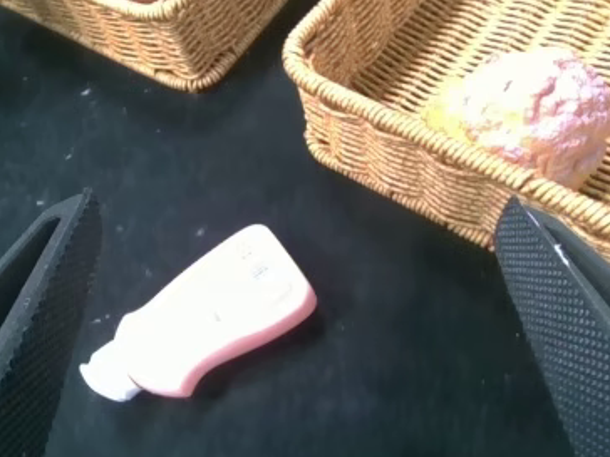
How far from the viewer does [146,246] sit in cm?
30.7

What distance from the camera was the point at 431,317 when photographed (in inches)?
10.22

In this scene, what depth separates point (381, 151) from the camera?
265 mm

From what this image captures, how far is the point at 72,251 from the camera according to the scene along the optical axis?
10.2 centimetres

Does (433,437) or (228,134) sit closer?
(433,437)

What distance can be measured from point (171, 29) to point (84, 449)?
0.236m

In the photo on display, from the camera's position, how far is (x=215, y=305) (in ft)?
0.828

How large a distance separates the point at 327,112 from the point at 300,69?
0.080 feet

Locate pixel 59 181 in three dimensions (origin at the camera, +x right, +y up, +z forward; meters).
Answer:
(-0.161, 0.031, 0.344)

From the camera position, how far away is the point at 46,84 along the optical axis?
0.393 meters

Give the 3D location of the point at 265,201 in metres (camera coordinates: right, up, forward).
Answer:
(-0.023, 0.015, 0.307)

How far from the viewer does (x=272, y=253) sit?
0.855 ft

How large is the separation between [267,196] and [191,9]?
118 mm

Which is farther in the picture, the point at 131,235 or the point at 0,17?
the point at 0,17

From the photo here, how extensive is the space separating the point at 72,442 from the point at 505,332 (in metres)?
0.212

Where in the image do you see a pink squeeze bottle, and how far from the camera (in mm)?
(220, 310), 251 mm

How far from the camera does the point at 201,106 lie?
0.353 metres
